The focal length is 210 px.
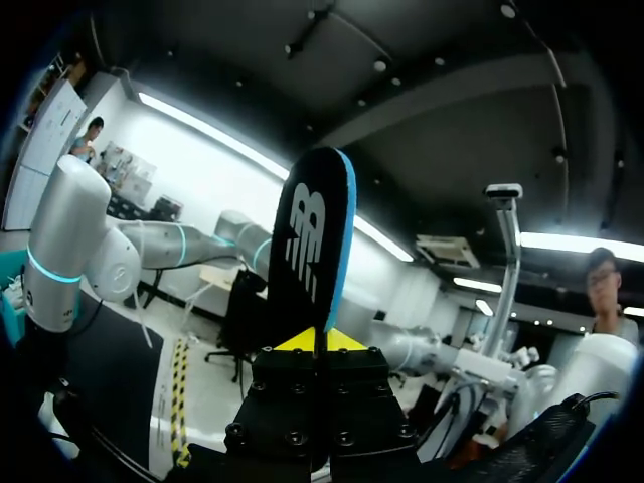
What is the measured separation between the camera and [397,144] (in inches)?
98.22

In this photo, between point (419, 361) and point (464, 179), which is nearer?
point (419, 361)

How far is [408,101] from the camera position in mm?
1452

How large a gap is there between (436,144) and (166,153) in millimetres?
3679

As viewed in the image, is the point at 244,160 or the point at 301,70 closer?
the point at 301,70

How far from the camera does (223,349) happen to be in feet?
6.972

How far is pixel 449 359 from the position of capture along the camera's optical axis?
453 millimetres

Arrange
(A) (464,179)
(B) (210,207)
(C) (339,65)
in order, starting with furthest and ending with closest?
(B) (210,207) > (A) (464,179) > (C) (339,65)

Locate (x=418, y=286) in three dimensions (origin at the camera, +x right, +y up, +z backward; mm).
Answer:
(2107, -868, -4380)

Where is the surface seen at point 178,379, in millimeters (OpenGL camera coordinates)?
(-1216, -1109, -1207)

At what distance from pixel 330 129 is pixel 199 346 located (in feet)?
10.068

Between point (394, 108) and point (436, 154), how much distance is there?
104.2cm

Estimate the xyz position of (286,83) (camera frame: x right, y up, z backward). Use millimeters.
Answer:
(-495, 2168, -2152)

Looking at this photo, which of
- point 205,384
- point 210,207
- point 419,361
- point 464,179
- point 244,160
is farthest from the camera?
point 244,160

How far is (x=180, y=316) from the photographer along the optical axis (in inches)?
90.62

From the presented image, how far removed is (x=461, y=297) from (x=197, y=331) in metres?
6.220

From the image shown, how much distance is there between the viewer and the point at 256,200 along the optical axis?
3027 mm

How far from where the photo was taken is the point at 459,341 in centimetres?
475.5

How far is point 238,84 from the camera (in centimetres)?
220.2

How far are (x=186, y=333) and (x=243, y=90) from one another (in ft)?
11.237

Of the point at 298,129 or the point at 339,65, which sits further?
the point at 298,129

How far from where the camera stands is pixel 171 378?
1.158 metres

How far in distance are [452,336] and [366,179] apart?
5000 mm
